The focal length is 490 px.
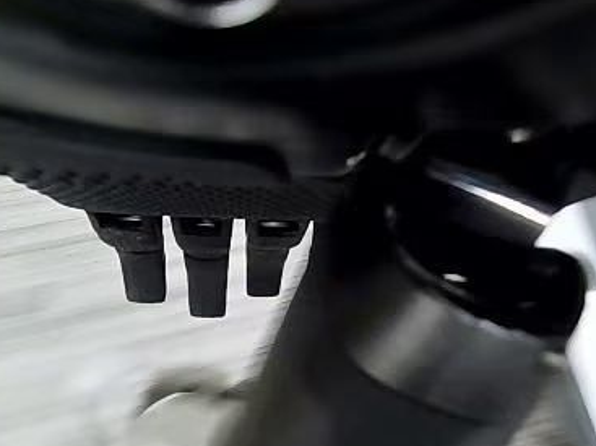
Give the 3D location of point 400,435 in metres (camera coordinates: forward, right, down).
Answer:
(0.069, 0.015, 0.031)

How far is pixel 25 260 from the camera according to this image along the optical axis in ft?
1.874

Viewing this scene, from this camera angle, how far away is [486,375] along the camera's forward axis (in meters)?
0.065

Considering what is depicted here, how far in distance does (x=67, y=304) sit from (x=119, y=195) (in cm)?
55.3

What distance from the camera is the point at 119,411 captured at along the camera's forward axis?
538mm

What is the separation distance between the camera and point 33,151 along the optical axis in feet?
0.203

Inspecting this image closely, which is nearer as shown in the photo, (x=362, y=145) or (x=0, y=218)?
(x=362, y=145)

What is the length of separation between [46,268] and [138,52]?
1.964 feet

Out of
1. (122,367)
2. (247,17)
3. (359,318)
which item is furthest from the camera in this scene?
(122,367)

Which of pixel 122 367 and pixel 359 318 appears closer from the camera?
pixel 359 318

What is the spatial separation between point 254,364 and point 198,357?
68 mm

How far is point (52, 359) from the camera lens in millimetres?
541

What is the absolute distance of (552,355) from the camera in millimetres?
64

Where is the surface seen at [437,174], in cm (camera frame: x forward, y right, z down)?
(7.0, 1.9, -0.6)

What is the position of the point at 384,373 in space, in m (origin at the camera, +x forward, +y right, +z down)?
(0.068, 0.012, 0.021)

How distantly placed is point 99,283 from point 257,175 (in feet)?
1.869

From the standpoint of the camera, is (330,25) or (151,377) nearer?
(330,25)

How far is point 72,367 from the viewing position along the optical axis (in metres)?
0.543

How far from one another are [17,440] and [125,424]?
120 mm

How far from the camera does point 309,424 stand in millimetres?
75

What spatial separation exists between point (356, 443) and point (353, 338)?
0.66 inches

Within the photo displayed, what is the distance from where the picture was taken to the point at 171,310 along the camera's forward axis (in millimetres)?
587

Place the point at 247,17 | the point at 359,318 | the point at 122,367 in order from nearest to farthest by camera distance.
the point at 247,17 < the point at 359,318 < the point at 122,367
